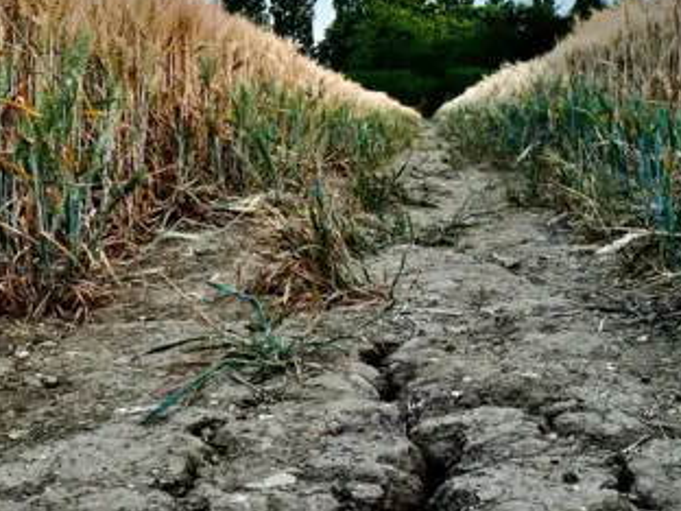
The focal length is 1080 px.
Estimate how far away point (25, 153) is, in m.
1.328
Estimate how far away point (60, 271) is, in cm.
133.4
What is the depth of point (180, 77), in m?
1.552
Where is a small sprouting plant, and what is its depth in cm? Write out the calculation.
Position in the image: (243, 350)
Edge pixels: (145, 416), (345, 337)
Apparent size = √((345 − 145)² + (416 − 337)²) = 215 px
Actual size ≈ 25.0 cm
Depth = focal length × actual size / apparent size = 1080 × 25.0 / 215 = 125.6 cm
